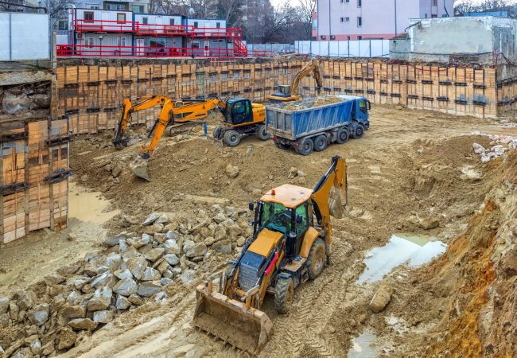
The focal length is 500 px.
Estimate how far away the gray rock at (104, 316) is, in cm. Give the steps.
Endpoints: (92, 316), (112, 316)
True span ≈ 40.2 cm
Span in the image = 112 - 92 = 20 px
Depth = focal length × true span / span in the image = 500 × 40.2 / 20 = 1005.0 cm
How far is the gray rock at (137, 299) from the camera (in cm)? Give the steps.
Endpoints: (128, 299), (143, 299)
True span ≈ 30.8 cm
Span in the image = 143 - 128 = 15 px
Depth = focal length × true span / span in the image = 500 × 30.8 / 15 = 1026.7 cm
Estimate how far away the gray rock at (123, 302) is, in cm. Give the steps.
Endpoints: (114, 304), (130, 304)
True span ≈ 33.3 cm
Span in the image = 130 - 114 = 16 px
Depth = focal length × true span / span in the image = 500 × 33.3 / 16 = 1040.6 cm
